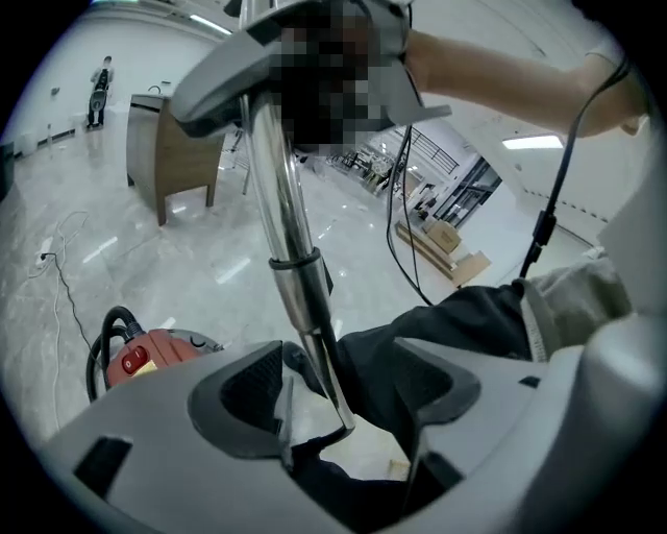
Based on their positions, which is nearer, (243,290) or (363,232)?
(243,290)

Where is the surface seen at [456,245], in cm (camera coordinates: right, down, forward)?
(345.2, -58.3, 391.2)

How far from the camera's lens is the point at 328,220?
6.389ft

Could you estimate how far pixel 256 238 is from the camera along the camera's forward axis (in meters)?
1.11

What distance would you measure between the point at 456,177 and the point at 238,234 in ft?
31.30

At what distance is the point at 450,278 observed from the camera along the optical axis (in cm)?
339.9

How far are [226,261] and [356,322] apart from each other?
93.9 cm

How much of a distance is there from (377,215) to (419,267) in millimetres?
1624

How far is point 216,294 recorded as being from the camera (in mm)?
687

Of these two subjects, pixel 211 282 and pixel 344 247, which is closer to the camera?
pixel 211 282

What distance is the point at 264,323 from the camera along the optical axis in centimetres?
73.4

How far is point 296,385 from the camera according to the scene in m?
0.61

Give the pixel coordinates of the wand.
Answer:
(297, 282)

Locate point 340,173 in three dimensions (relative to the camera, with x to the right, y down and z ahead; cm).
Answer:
(6.7, -221.7, 347.8)

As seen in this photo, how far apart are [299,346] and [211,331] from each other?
16.87 inches

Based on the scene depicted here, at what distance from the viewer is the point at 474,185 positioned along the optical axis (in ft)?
16.47

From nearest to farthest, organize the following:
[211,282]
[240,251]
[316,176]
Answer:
[211,282]
[240,251]
[316,176]

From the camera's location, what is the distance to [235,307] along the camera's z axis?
2.306ft
